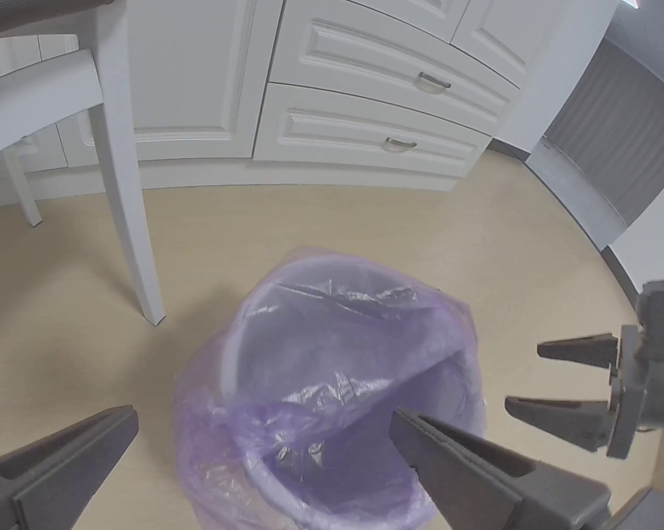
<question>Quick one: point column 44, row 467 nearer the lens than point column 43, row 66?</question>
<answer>Yep.</answer>
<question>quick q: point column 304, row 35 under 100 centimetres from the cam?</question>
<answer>Yep.</answer>
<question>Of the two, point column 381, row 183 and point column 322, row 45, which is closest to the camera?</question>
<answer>point column 322, row 45</answer>
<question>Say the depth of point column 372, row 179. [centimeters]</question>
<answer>83.8</answer>
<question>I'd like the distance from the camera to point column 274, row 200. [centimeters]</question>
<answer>66.7</answer>
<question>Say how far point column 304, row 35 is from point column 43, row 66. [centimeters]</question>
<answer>46.8</answer>
